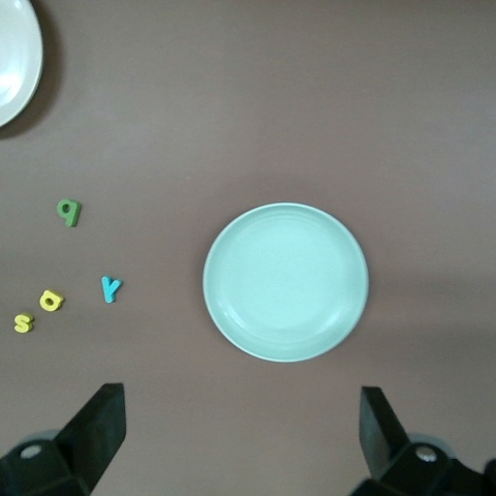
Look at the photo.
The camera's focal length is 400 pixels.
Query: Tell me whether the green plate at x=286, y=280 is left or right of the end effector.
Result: right
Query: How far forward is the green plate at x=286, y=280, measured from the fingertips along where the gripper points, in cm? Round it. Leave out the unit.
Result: 34
